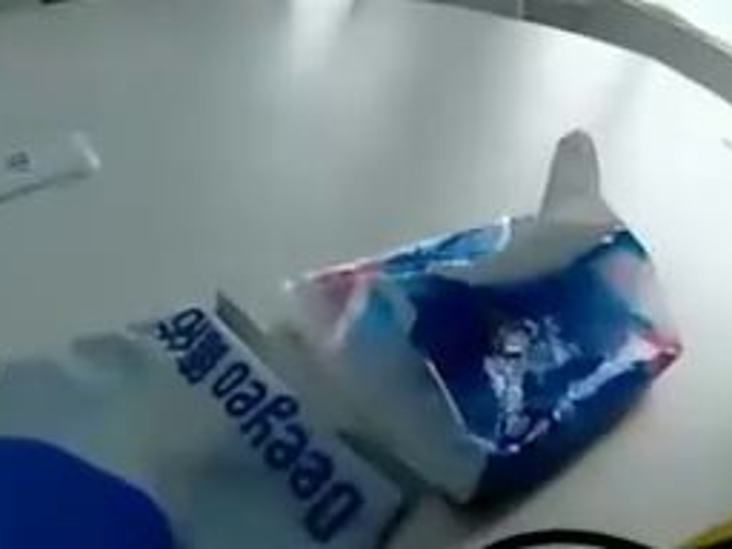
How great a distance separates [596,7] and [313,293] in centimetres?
253.6

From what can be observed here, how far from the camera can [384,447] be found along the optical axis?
0.551 ft

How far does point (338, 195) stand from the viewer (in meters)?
0.308

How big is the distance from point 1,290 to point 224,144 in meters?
0.158

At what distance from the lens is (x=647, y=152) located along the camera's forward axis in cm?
50.7

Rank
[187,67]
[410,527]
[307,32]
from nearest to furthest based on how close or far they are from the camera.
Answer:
[410,527], [187,67], [307,32]

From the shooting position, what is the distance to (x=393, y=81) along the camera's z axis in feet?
1.617

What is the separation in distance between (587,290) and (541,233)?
39 millimetres

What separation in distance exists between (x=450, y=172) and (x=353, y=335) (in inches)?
7.93

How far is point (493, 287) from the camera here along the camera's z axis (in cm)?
18.6

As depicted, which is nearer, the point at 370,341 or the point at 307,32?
the point at 370,341

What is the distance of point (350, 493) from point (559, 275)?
0.349 ft

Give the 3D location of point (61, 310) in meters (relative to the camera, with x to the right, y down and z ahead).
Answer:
(-0.116, 0.005, 0.213)

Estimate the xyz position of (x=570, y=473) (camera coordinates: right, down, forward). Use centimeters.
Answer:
(6.8, 6.5, 18.5)

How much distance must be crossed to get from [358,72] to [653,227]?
26.8cm

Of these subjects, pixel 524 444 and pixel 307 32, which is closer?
pixel 524 444

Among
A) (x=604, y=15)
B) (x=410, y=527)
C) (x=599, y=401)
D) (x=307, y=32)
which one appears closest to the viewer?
(x=410, y=527)

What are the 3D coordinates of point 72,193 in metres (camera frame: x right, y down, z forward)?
(-0.148, -0.051, 0.285)

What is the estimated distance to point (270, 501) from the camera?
149mm

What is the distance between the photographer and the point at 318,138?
1.197ft

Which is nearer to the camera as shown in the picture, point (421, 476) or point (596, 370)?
point (421, 476)

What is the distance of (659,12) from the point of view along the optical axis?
6.723 ft

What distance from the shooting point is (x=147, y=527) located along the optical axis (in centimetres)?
13.7
